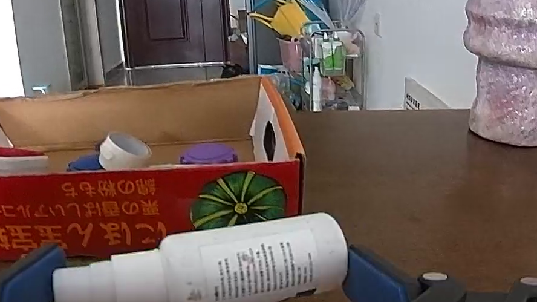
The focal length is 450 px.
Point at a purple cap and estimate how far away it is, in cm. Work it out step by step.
Pixel: (198, 152)
Edge pixels: (182, 153), (236, 153)
Apparent span = 236 − 182 = 54 px
Real span ≈ 5.0 cm
Distance from the camera = focal length × real span / apparent span = 450 × 5.0 / 54 = 41.7 cm
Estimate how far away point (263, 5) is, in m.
2.78
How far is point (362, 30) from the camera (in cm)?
196.3
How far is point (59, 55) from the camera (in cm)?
336.1
